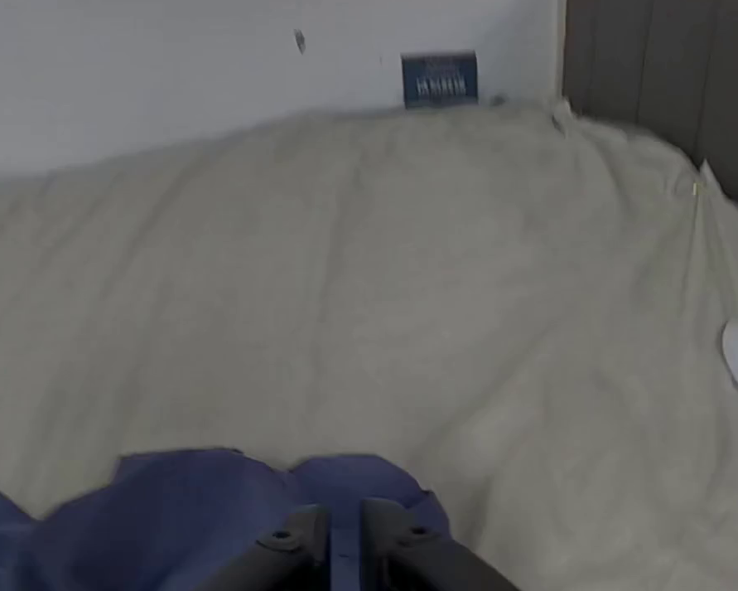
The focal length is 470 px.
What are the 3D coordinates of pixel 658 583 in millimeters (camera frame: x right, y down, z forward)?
(165, 160, 200)

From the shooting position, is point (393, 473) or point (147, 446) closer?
point (393, 473)

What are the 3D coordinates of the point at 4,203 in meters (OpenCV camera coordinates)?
(-0.759, -0.196, 0.778)

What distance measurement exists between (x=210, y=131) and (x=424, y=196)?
0.68m

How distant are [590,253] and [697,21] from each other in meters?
0.41

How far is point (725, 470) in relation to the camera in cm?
24.4

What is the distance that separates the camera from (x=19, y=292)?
0.48 meters

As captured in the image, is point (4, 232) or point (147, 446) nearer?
point (147, 446)

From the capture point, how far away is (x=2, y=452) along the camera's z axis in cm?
29.4

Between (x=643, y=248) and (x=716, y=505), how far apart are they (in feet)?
0.91

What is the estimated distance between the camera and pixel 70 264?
52.4 cm

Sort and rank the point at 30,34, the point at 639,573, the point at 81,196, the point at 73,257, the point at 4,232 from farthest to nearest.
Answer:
the point at 30,34
the point at 81,196
the point at 4,232
the point at 73,257
the point at 639,573

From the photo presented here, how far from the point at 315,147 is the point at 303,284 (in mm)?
416

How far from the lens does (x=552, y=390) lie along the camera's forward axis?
312 mm

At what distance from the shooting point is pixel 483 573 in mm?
72

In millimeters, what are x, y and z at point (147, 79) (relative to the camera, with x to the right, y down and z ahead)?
(-502, -499, 929)

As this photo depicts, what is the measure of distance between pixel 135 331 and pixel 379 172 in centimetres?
39.6

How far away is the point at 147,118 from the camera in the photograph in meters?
0.98

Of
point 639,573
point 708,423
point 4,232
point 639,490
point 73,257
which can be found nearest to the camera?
point 639,573

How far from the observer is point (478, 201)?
54.6 centimetres

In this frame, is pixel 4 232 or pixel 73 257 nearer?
pixel 73 257

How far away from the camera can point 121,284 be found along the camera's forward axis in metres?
0.47

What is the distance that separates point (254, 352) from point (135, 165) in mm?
675
